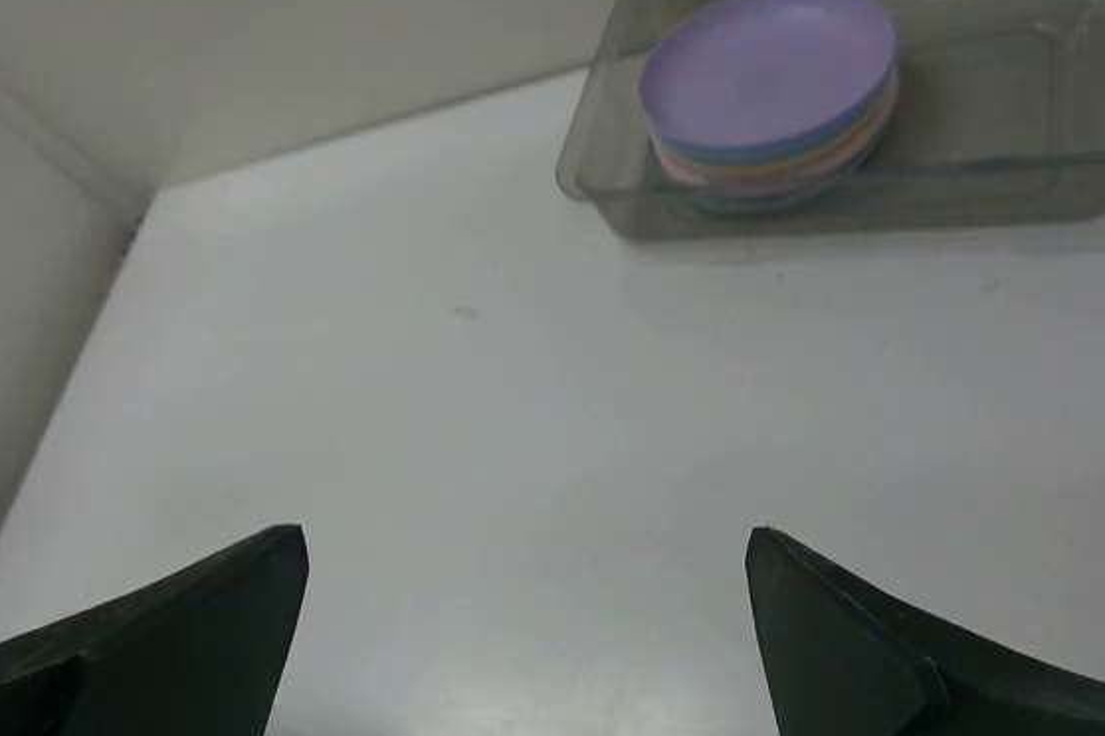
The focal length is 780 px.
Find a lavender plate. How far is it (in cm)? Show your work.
Position in the image: (769, 70)
Edges: (643, 112), (893, 34)
Size in the image = sqrt((893 - 643)**2 + (112 - 34)**2) = 262 px
True size ~ 19.6 cm
Depth = focal length * true size / size in the image = 780 * 19.6 / 262 = 58.4 cm
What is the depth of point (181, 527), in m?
0.733
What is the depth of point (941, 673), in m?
0.079
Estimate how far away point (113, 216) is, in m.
1.072
